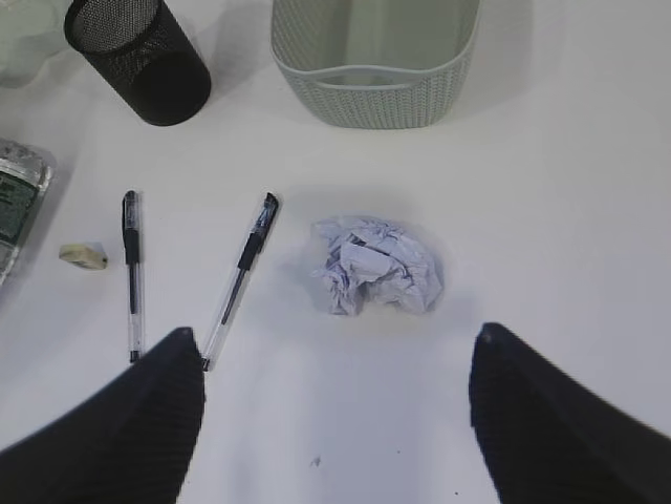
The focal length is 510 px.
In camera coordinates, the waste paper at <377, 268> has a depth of 35 cm.
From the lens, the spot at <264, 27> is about 51 cm away.
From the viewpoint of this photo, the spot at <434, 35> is 46 cm away.
